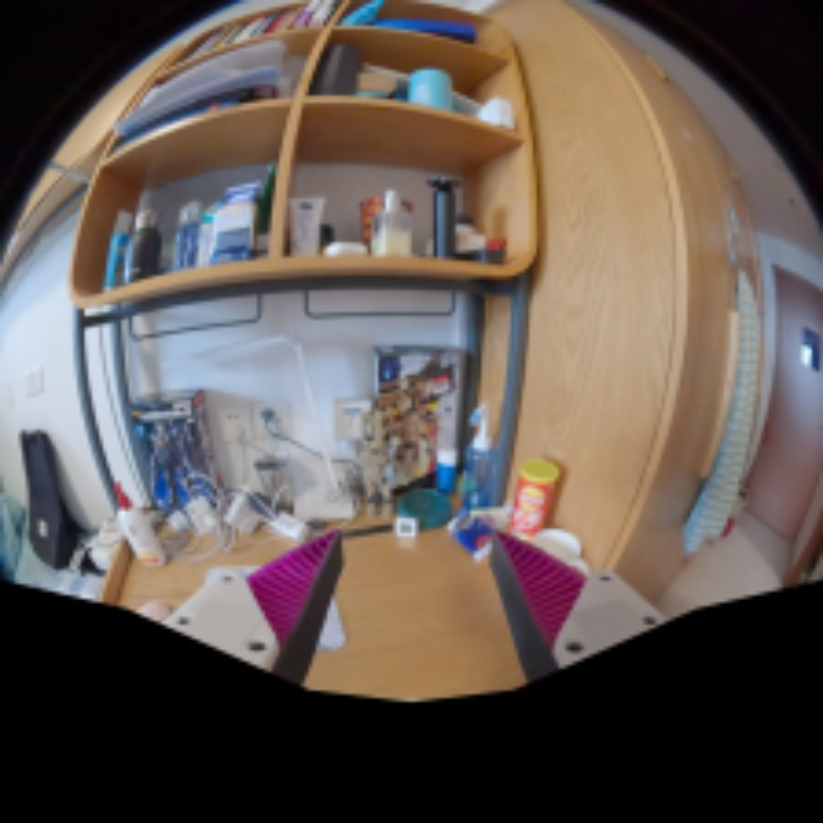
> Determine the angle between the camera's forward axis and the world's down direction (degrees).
about 70°
